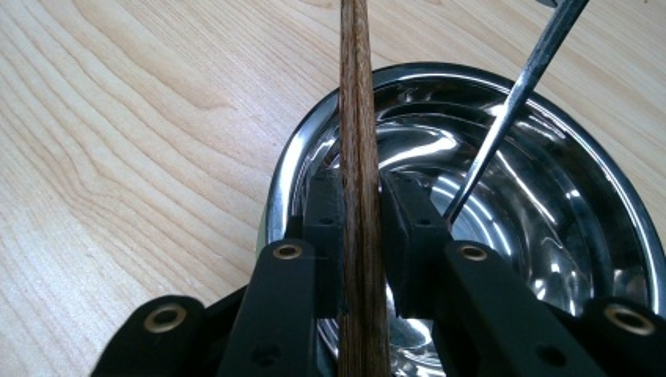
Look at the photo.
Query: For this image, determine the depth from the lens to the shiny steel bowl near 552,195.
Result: 5.6 in
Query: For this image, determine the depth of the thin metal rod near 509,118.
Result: 5.4 in
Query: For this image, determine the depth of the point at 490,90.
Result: 5.5 in
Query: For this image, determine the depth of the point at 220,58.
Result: 7.3 in
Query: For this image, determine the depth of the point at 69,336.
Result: 5.0 in
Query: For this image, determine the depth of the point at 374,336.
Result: 3.4 in
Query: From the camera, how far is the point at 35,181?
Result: 5.8 in
